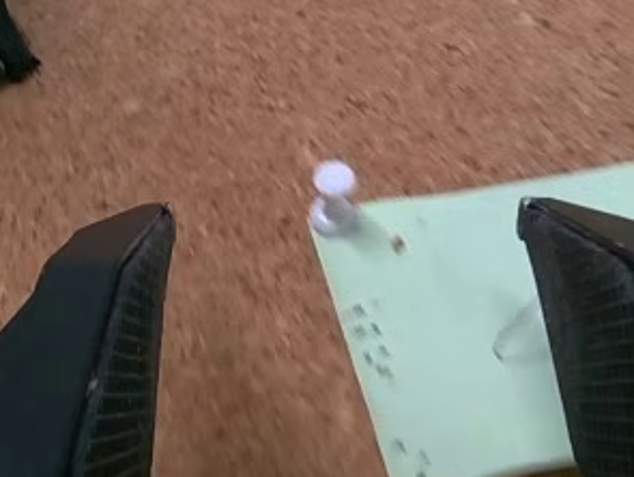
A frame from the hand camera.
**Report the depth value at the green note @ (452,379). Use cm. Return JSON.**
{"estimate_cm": 13.3}

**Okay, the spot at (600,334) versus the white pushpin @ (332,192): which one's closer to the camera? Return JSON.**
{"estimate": "spot at (600,334)"}

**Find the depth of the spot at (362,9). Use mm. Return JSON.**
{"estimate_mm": 180}

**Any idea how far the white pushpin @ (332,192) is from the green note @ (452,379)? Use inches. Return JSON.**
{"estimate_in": 1.3}

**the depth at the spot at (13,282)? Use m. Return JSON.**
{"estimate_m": 0.137}

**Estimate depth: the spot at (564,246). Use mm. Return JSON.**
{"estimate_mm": 104}

